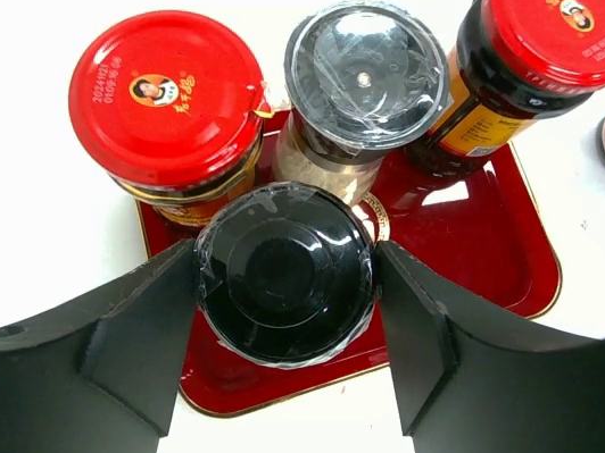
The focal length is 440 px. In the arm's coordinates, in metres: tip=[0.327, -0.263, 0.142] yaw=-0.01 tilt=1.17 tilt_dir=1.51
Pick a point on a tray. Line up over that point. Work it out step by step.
Tray: at (474, 229)
Where the gripper would land: (286, 250)
Offset right in the image ~ 0.136 m
Offset up in the image ~ 0.037 m
Image right, in the arm's axes = (cos(yaw), sin(yaw)) = (cos(-0.01), sin(-0.01)) = (1.000, -0.010)
Image up, in the arm's axes = (-sin(yaw), cos(yaw)) = (0.010, 1.000)
Move = offset right * image right + offset up * image up = 0.136 * (1.000, -0.010) + 0.037 * (0.010, 1.000) = (0.136, 0.036) m
Goal = tip + move = (0.327, -0.263) + (0.136, 0.036) = (0.463, -0.227) m
Length of the move = sqrt(0.136**2 + 0.036**2) = 0.141 m
Already lined up (within 0.02 m)? 0.141 >= 0.02, so no
